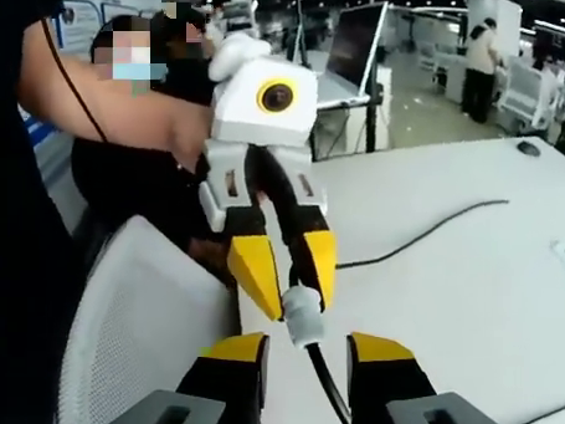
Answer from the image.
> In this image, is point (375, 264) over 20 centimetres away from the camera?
yes
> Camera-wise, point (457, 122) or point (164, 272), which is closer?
point (164, 272)
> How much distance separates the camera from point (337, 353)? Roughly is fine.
approximately 28 centimetres
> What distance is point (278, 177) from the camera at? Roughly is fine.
approximately 18 centimetres
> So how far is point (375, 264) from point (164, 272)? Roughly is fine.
approximately 31 centimetres
